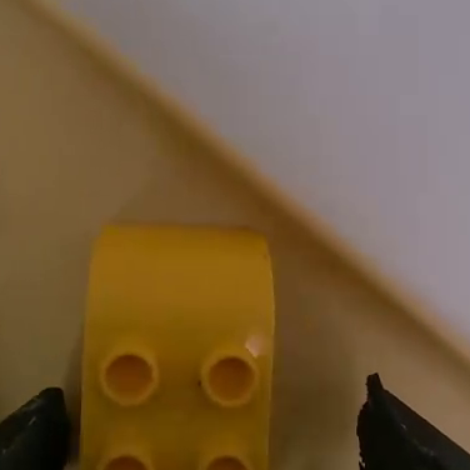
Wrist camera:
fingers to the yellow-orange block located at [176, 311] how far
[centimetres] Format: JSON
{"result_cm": 2.7}

